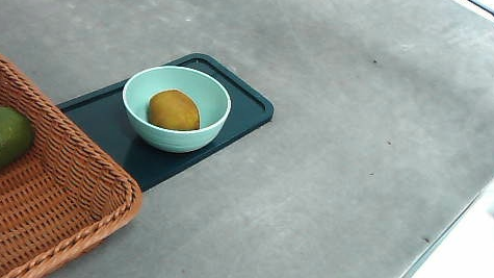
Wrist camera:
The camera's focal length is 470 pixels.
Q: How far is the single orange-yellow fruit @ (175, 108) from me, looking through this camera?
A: 53.5 centimeters
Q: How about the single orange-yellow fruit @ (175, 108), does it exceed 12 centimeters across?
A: no
